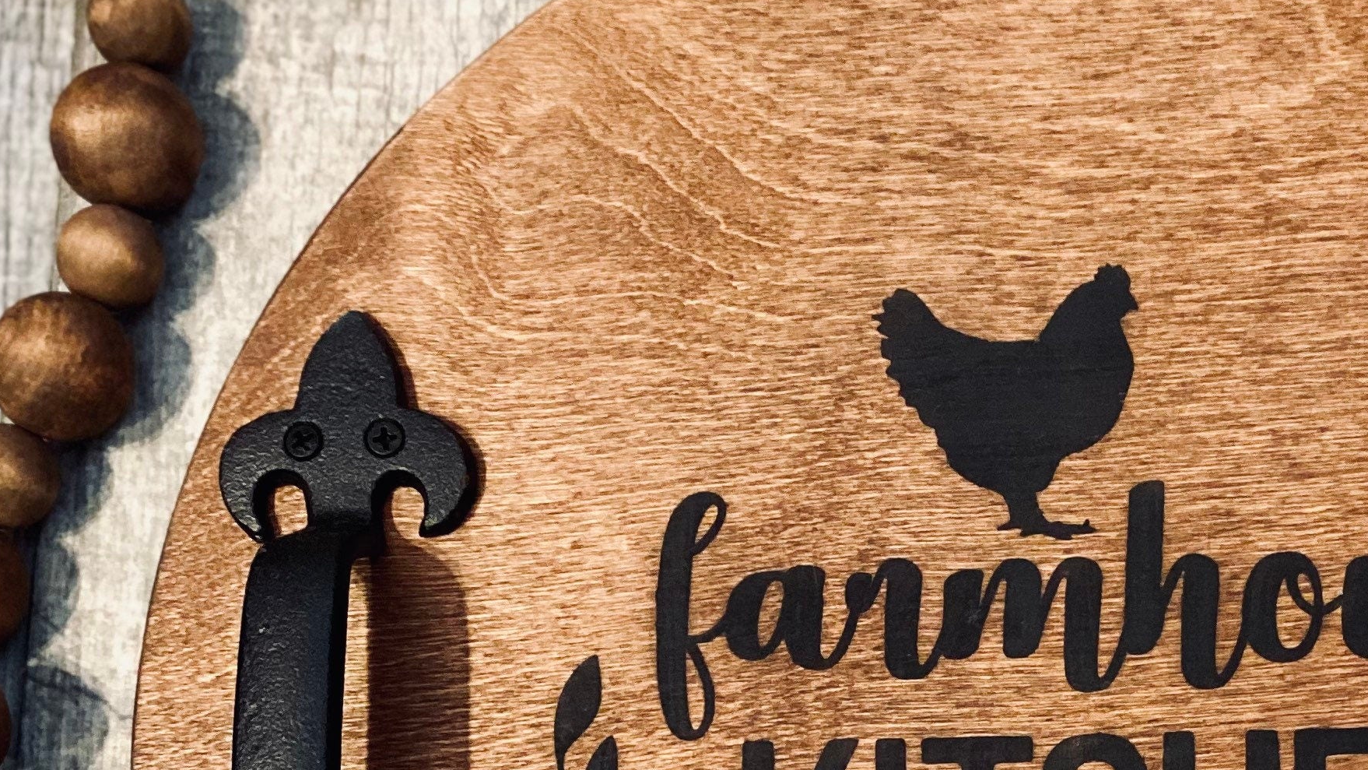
Checking: how far is the round wooden bead located at column 128, row 138 from my camera right now? Answer: 0.512 m
Teleop here, how wide is the round wooden bead located at column 128, row 138 so I can set the jaws? Answer: 0.029 m
